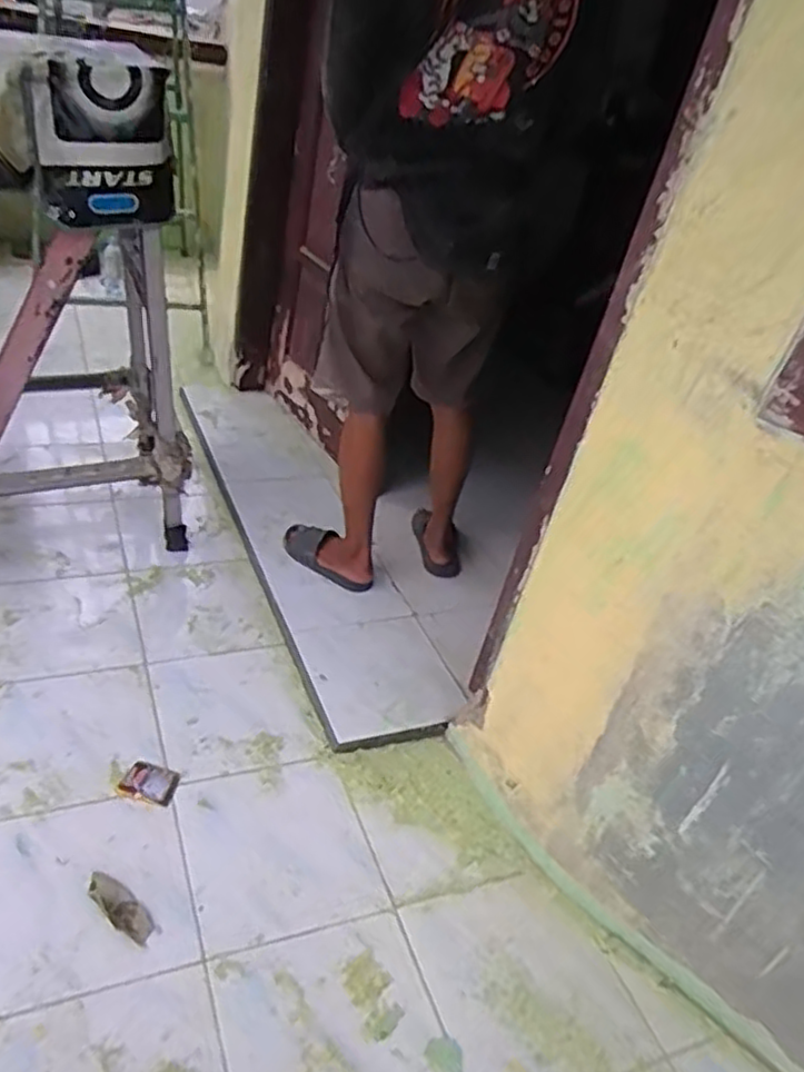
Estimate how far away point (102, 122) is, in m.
1.298
